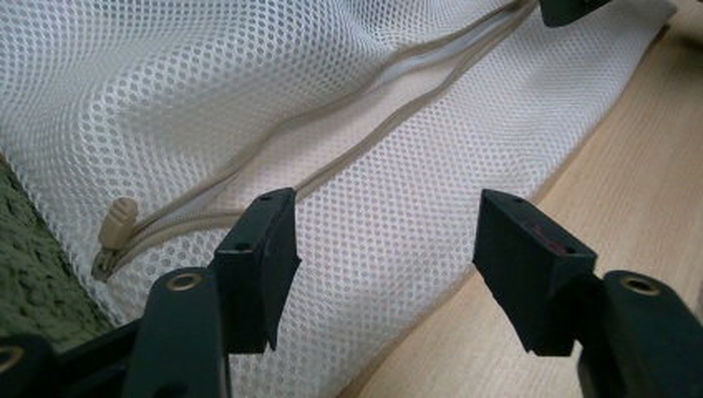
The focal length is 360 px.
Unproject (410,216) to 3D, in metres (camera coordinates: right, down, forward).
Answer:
(0.028, 0.008, 0.170)

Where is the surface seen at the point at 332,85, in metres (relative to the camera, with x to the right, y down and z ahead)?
(-0.010, -0.058, 0.183)

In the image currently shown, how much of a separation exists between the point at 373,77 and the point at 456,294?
0.124 m

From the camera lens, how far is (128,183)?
13.2 cm

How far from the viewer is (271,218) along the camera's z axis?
0.085 m

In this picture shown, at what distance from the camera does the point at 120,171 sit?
0.431 ft

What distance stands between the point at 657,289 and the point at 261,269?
7.3 centimetres

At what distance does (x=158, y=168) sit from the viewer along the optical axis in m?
0.141

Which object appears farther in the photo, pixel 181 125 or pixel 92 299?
pixel 181 125

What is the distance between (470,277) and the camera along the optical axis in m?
0.162

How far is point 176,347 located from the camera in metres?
0.052

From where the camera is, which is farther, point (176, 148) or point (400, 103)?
point (400, 103)

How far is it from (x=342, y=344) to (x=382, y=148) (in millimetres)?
99

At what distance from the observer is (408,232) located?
0.165 metres

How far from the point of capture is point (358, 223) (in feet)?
0.543

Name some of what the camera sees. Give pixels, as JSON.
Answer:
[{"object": "firmer zipper band", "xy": [335, 165]}]

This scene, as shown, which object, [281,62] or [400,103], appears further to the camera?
[400,103]

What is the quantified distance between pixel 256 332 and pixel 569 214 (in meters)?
0.172
